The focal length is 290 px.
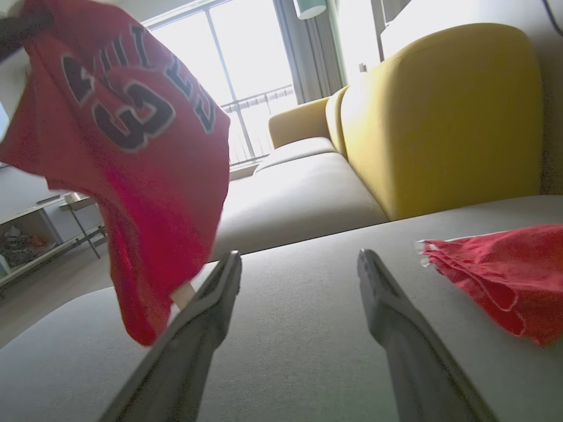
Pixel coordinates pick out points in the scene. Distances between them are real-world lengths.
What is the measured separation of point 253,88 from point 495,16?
2966 millimetres

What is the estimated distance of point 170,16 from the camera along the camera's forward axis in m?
2.995

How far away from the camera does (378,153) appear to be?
26.89 inches

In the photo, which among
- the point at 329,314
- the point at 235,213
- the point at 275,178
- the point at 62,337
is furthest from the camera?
the point at 275,178

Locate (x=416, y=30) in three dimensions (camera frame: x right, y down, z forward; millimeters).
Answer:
(510, -683, 1060)

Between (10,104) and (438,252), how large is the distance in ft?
10.488

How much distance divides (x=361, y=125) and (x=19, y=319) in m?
1.912

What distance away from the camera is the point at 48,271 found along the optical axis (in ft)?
7.104

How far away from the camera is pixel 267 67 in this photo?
3.199 m

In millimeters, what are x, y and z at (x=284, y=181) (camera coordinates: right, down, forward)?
(17, -118, 1161)

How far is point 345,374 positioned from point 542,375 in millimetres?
146

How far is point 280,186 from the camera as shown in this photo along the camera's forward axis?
1.091 meters

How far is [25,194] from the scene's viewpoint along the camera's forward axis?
2.328 metres

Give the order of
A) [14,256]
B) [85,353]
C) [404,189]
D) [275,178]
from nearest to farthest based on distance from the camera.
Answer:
[85,353] → [404,189] → [275,178] → [14,256]

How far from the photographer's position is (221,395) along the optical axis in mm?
268

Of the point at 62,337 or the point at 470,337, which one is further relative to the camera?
the point at 62,337

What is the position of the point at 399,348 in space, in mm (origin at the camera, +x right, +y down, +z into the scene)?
(29, 34, 70)

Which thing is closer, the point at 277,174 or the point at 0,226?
the point at 277,174

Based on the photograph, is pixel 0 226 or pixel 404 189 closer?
pixel 404 189

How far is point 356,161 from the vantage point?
1.092 m

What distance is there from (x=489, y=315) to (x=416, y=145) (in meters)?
0.409

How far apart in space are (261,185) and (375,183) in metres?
0.530

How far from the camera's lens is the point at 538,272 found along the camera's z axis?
0.233 metres
